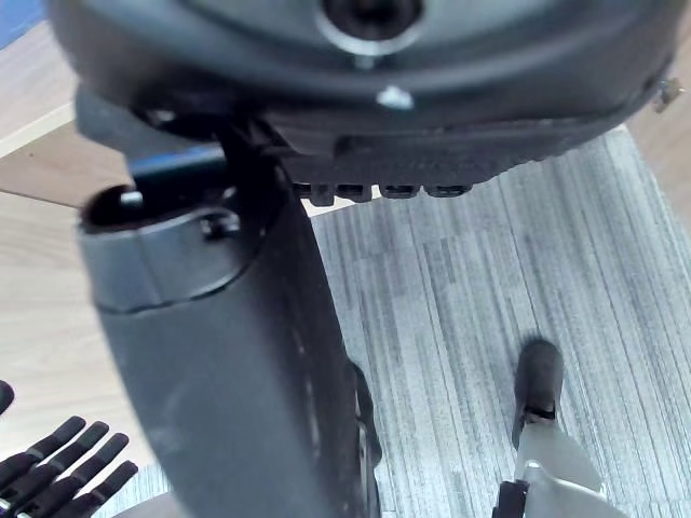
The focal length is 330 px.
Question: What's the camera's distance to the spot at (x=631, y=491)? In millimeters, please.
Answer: The spot at (x=631, y=491) sits about 493 mm away.

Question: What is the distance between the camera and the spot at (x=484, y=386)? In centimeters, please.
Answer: Its depth is about 58.8 cm.

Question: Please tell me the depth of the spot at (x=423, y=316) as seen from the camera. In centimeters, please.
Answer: It's 64.3 cm away.

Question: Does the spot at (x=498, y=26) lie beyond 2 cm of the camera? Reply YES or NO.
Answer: YES.

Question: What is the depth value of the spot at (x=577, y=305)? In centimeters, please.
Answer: I'd estimate 55.3 cm.

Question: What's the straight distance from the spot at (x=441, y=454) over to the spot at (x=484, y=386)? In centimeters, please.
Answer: The distance is about 15.1 cm.

